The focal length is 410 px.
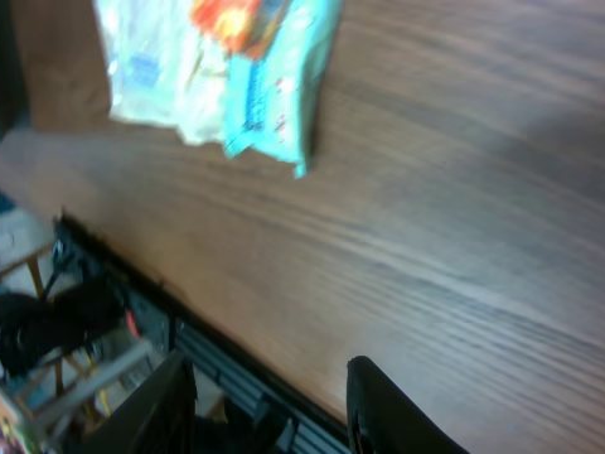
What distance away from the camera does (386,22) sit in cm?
23.5

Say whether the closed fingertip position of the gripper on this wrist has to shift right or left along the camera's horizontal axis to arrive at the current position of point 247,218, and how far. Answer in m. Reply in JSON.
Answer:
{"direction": "left", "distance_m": 0.043}

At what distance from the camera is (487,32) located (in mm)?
210

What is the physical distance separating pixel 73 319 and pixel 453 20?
1.475 feet

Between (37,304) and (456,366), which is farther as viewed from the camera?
(37,304)

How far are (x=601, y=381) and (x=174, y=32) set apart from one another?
34.8 centimetres

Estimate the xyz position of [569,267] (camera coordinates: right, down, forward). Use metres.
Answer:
(0.146, 0.022, 0.231)

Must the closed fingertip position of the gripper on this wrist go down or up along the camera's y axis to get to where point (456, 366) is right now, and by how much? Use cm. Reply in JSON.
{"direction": "down", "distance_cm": 6.4}

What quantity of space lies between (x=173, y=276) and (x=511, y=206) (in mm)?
353

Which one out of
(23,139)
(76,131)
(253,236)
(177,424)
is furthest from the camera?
(23,139)

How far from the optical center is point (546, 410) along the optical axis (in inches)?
10.56

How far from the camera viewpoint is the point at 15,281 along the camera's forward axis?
7.472ft

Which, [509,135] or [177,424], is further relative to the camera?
[509,135]

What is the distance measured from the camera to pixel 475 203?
0.246 m

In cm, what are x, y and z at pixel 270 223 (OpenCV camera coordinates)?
(-2.7, -0.3, 34.4)

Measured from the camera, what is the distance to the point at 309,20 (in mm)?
238

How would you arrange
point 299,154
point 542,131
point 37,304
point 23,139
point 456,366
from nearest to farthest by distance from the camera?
point 542,131 < point 299,154 < point 456,366 < point 37,304 < point 23,139

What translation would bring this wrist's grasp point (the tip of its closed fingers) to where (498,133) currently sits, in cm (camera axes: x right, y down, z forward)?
(11.1, -8.5, 13.0)

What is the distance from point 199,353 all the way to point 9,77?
401 millimetres

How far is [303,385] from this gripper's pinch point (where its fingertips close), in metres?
0.325

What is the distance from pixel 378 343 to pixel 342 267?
0.067 m

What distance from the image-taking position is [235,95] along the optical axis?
10.92 inches

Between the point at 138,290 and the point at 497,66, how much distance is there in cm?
41.8

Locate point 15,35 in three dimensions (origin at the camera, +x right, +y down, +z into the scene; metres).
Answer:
(-0.339, -0.226, 0.461)

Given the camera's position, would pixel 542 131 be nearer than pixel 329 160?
Yes

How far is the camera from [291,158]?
0.898 feet

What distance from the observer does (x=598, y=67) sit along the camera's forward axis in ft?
0.632
